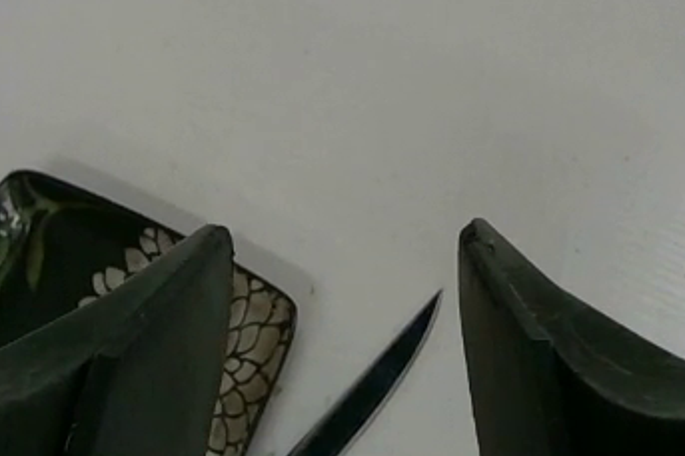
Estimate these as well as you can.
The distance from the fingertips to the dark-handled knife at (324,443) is 21.7cm.
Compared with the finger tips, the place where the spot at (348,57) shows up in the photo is higher.
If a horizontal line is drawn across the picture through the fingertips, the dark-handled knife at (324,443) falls below it.
